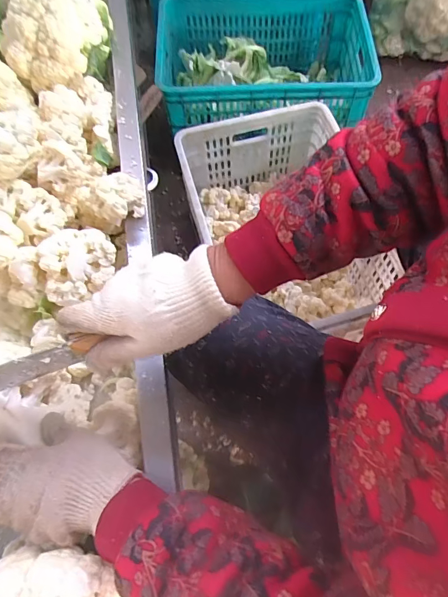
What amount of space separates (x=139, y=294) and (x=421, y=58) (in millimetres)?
1498

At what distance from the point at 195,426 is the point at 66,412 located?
43.3 cm

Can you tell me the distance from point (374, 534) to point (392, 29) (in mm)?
1514

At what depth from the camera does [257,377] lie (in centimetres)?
42.8

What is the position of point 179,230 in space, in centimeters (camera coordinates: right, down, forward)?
(-12.2, -18.8, 111.7)

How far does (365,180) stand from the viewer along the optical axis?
0.981 ft

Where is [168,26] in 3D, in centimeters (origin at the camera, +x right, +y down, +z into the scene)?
(-14.3, -71.4, 108.5)

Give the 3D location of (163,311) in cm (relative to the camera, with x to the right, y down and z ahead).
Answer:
(-4.9, 1.1, 33.1)

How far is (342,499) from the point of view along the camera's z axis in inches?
9.17

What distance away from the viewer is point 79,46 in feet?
2.125

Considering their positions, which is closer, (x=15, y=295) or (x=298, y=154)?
(x=15, y=295)

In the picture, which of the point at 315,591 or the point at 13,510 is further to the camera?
the point at 13,510

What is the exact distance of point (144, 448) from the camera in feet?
1.469

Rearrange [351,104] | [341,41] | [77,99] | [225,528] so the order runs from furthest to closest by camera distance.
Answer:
[341,41] → [351,104] → [77,99] → [225,528]

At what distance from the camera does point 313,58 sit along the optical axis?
119.6 centimetres

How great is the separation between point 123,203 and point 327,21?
95.3 cm

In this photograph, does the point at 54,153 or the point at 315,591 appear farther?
the point at 54,153

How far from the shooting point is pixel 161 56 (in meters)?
1.085

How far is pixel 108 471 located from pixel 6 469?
0.094m

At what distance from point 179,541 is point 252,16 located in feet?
4.051

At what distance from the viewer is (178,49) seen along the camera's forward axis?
1105 mm

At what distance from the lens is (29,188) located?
52.3cm

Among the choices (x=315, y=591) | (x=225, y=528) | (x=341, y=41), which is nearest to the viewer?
(x=315, y=591)
